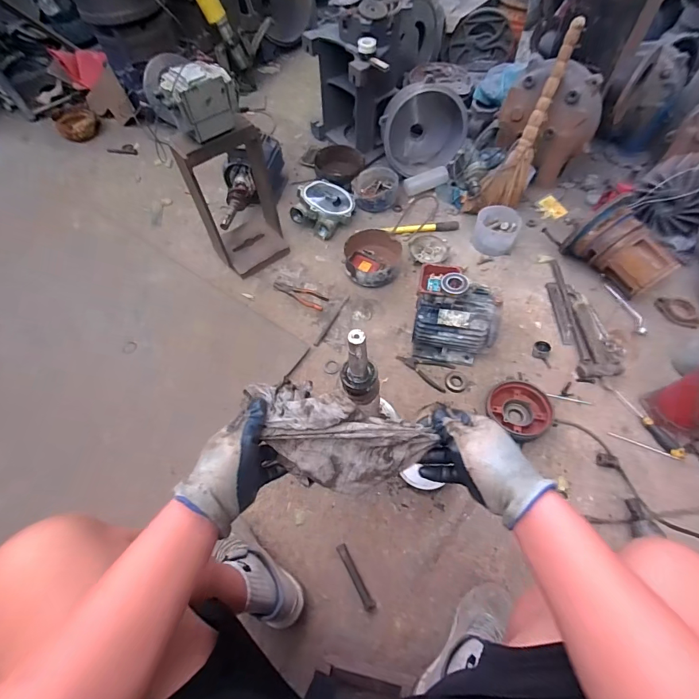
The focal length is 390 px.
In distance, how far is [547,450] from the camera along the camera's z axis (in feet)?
3.285

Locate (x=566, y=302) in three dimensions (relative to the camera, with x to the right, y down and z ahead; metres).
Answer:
(0.705, -0.154, 1.263)

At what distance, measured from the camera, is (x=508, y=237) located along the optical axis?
1391 millimetres

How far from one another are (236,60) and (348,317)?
1486mm

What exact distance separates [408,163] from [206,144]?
3.129 ft

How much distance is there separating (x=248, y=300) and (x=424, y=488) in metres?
0.799

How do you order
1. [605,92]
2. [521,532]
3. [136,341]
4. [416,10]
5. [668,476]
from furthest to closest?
[416,10] → [605,92] → [136,341] → [668,476] → [521,532]

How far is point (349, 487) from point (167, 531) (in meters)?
0.226

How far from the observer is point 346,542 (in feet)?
2.991

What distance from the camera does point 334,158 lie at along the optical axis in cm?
159.8

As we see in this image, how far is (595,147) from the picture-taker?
1763 mm

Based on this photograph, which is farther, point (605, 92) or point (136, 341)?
point (605, 92)

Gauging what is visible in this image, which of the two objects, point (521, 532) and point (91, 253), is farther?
point (91, 253)

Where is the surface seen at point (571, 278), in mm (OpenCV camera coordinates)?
(781, -252, 1367)

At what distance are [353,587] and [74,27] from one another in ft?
9.173

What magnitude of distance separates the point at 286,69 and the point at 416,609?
2.501 m

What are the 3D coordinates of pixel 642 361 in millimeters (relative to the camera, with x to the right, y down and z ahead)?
(941, 38, 1247)

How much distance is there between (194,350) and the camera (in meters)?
1.194

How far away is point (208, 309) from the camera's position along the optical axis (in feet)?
4.112

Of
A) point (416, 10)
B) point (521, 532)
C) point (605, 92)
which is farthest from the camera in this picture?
point (416, 10)

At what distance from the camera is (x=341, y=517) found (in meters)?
0.942

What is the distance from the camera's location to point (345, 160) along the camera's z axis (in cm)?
159.1
